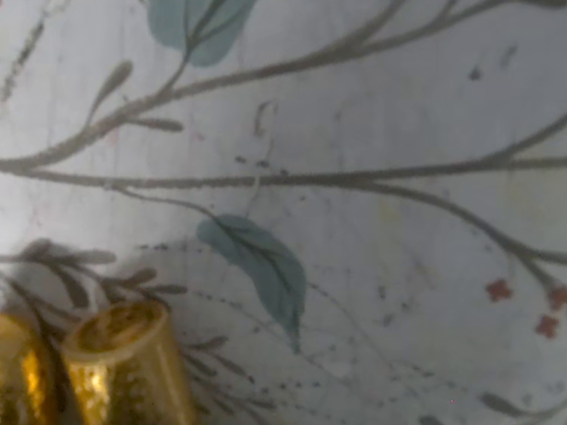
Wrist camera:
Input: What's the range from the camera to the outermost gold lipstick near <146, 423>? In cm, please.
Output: 7.6 centimetres
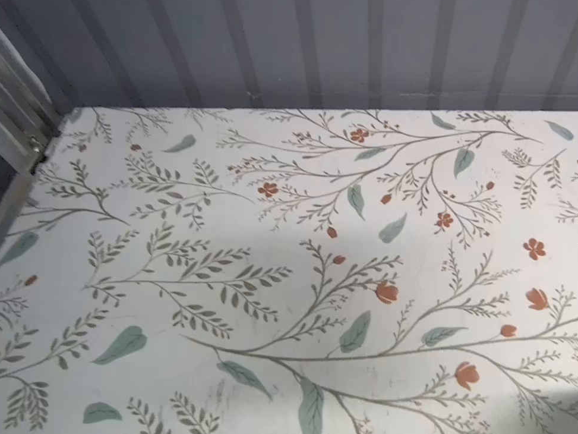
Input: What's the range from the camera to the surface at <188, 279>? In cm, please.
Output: 30.4 centimetres
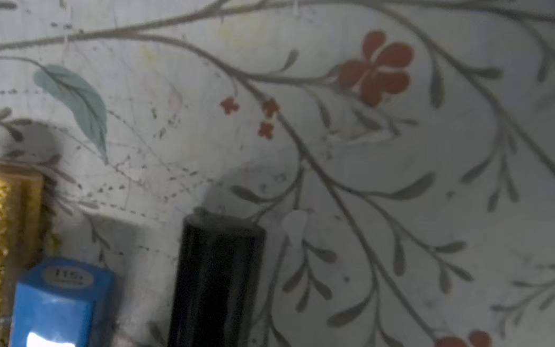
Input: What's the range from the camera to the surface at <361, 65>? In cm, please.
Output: 9.6 centimetres
